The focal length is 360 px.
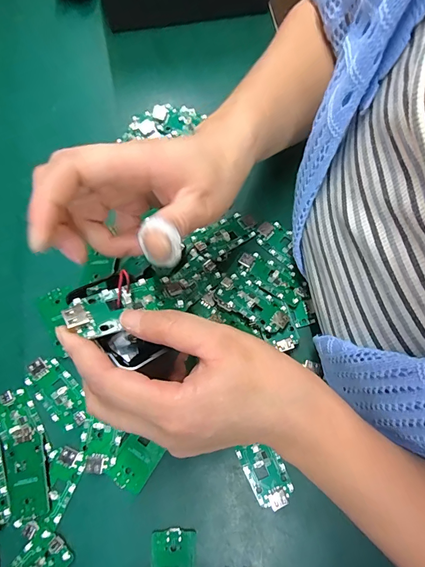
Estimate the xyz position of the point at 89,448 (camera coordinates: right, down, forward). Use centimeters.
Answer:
(-9.4, 12.7, 26.2)

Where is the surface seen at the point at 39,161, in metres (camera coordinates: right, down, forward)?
(-0.187, -0.128, 0.434)

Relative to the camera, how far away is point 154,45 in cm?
46.8

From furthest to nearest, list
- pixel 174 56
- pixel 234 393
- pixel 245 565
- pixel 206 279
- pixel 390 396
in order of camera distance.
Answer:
pixel 174 56, pixel 206 279, pixel 245 565, pixel 390 396, pixel 234 393

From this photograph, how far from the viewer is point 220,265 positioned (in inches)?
13.19

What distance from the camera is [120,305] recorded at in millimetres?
205

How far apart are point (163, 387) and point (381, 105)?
0.190 meters

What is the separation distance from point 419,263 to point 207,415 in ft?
0.437

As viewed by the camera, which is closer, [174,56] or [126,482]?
[126,482]

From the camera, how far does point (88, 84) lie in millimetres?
455

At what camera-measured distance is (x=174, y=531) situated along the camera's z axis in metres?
0.237

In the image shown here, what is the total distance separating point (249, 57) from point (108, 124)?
18.6 centimetres

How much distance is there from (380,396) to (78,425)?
0.223 meters

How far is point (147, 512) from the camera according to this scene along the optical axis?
9.61 inches

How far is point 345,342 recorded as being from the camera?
0.228 m

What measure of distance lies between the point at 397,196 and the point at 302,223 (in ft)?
0.289

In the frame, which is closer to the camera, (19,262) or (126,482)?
(126,482)

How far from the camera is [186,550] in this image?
9.02 inches

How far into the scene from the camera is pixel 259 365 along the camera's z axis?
0.539ft

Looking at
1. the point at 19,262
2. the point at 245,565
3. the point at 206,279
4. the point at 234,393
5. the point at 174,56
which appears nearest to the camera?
the point at 234,393

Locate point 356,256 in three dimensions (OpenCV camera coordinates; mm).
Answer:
(91, -15, 224)

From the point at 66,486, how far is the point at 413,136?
1.022ft

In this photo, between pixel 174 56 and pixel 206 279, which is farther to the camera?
pixel 174 56
